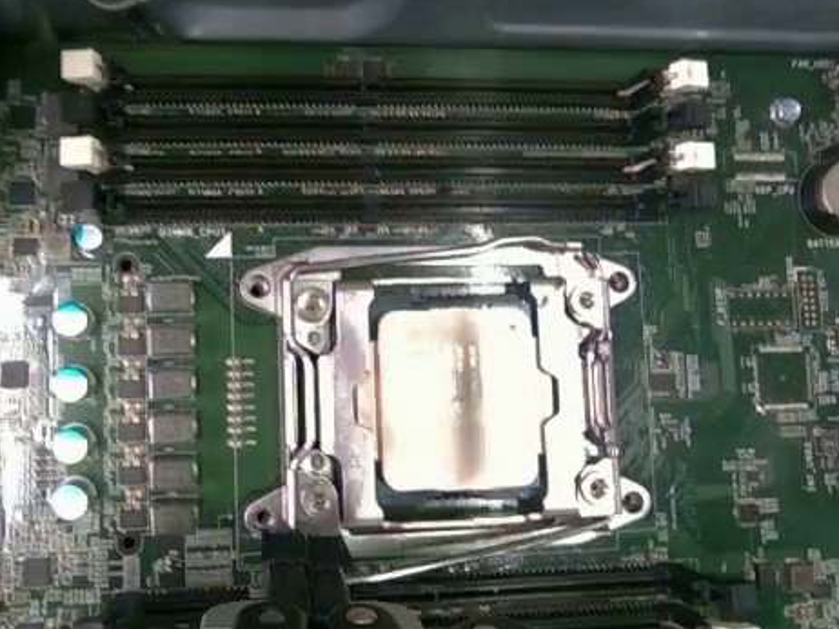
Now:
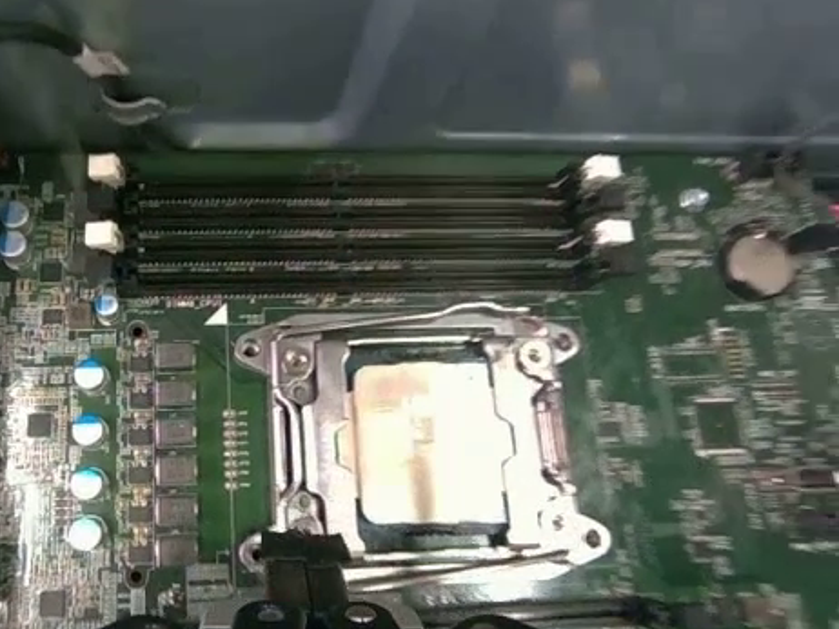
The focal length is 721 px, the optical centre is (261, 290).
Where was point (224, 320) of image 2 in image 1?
[228, 253]
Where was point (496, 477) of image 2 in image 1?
[534, 438]
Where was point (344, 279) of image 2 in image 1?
[369, 204]
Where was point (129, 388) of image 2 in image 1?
[118, 332]
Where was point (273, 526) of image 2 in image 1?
[282, 489]
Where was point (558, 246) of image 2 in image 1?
[622, 168]
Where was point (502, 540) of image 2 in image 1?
[535, 507]
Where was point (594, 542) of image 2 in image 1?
[634, 506]
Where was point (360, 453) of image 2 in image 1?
[382, 410]
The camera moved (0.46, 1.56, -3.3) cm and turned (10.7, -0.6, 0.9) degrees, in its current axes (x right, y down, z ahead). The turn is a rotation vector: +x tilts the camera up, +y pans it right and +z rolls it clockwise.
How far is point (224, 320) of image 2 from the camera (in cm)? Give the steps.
In image 1: (228, 253)
Lens distortion: small
Corrected for the turn = (228, 253) rotated by (-10.7, 0.6, -0.9) degrees = (236, 389)
Parallax in y = 389 − 320 = 69 px
Pixels from centre = 389 − 290 = 99 px
Depth = (focal length × move down − pixels from centre × move ahead) / parallax = (721 × 1.56 − 99 × (-3.3)) / 69 = (1124.76 − (-326.7)) / 69 = 1451.46 / 69 = 21.0 cm
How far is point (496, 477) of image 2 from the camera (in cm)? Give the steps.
In image 1: (534, 438)
Lens distortion: small
Corrected for the turn = (534, 438) rotated by (-10.7, 0.6, -0.9) degrees = (562, 582)
Parallax in y = 582 − 477 = 105 px
Pixels from centre = 582 − 290 = 292 px
Depth = (focal length × move down − pixels from centre × move ahead) / parallax = (721 × 1.56 − 292 × (-3.3)) / 105 = (1124.76 − (-963.6)) / 105 = 2088.36 / 105 = 19.9 cm
